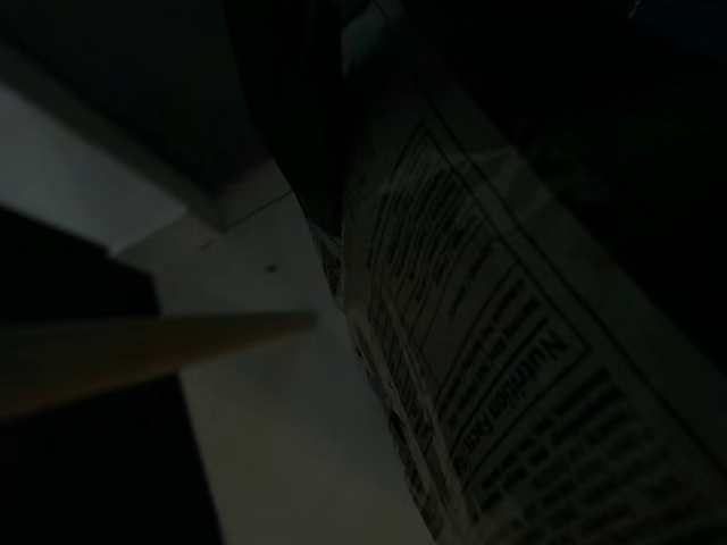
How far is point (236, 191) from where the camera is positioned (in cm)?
80.0

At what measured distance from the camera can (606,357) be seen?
62 millimetres

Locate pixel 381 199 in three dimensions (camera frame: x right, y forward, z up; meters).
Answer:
(0.003, 0.072, 0.011)

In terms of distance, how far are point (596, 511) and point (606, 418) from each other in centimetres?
1.5

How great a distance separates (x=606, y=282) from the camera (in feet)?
0.201

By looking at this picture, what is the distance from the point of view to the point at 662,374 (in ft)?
0.193

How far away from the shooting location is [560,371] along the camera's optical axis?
66 mm

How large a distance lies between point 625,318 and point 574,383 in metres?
0.012

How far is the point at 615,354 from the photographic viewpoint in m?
0.062

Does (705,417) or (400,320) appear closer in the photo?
(705,417)

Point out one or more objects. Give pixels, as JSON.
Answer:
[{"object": "nutrition label", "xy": [500, 375]}]

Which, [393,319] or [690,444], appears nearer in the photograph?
[690,444]

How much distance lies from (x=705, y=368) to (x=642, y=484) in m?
0.018

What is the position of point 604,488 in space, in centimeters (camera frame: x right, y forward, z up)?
(3.4, 6.5, -3.1)

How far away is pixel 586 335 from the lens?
6.3 cm

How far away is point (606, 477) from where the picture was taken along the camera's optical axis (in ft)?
0.211
